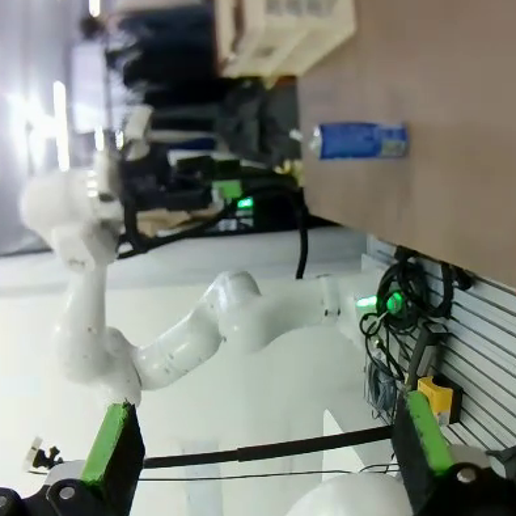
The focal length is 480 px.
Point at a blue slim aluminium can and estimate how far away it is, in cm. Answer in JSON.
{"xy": [352, 139], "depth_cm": 60.5}
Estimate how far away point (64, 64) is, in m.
2.75
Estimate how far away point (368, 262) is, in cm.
109.4
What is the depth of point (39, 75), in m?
2.70
